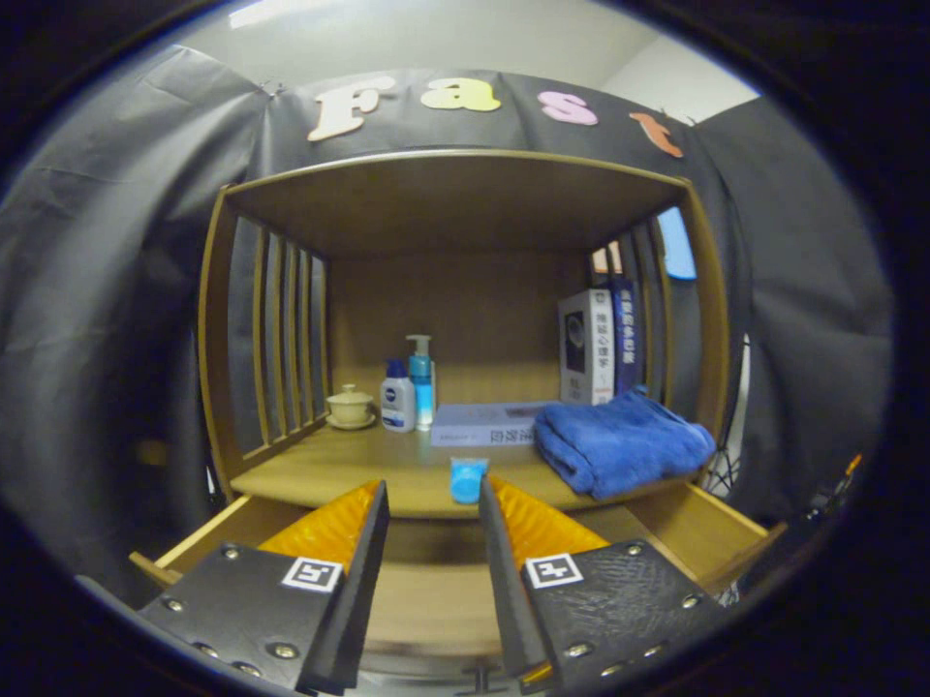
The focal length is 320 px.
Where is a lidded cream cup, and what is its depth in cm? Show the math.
Pixel: (350, 407)
Edge pixels: (327, 407), (375, 407)
Apparent size = 375 - 327 = 48 px
Physical size ~ 8.4 cm
Distance from the camera = focal length * physical size / apparent size = 320 * 8.4 / 48 = 56.0 cm
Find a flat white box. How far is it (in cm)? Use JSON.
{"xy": [485, 424], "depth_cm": 44.1}
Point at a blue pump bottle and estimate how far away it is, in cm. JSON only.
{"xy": [420, 379], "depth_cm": 52.9}
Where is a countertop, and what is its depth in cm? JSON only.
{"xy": [352, 469], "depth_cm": 35.6}
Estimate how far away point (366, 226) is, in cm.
43.6
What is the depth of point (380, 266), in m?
0.613
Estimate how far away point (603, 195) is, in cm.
30.8
